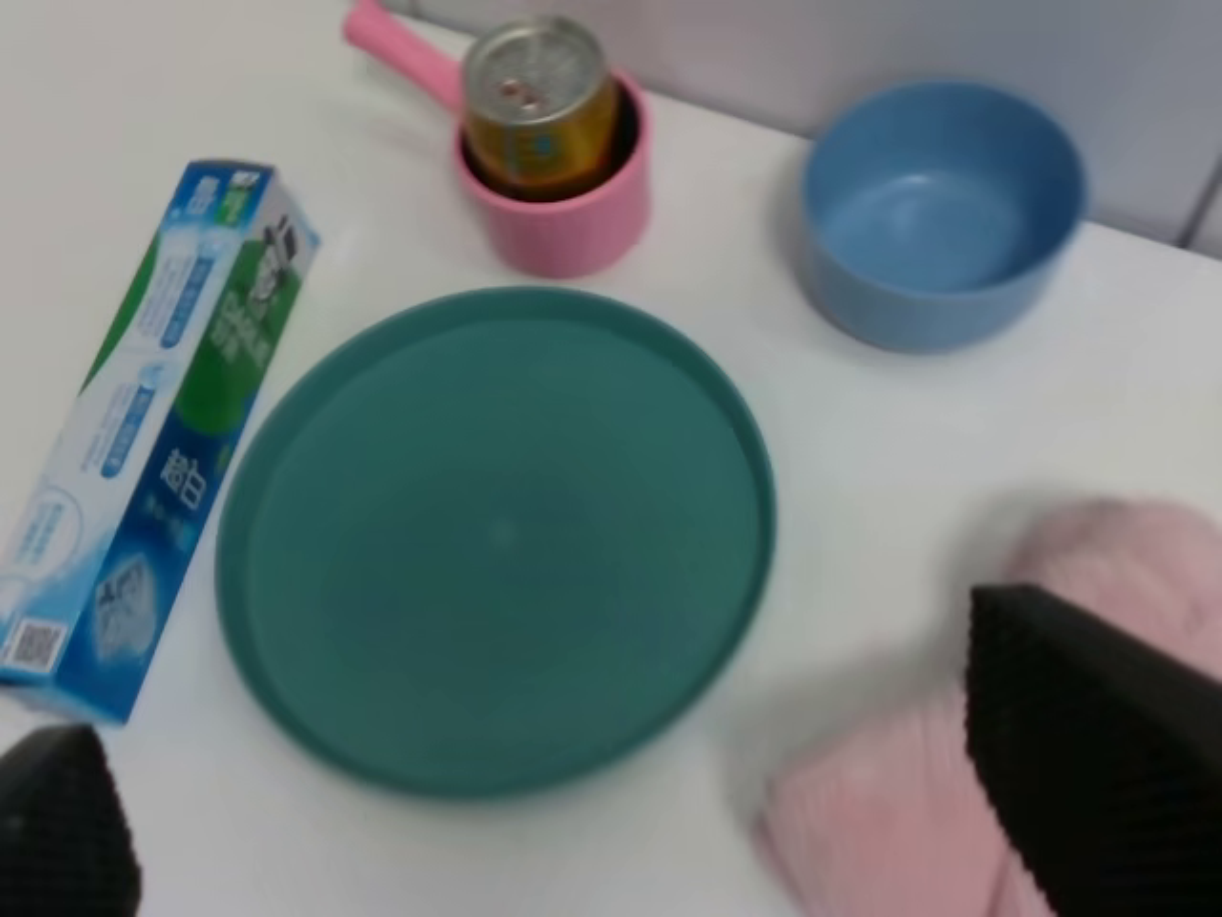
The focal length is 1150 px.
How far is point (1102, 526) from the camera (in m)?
0.38
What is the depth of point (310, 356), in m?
0.52
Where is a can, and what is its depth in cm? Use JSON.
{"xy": [541, 90], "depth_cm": 46.2}
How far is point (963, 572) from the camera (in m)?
0.43
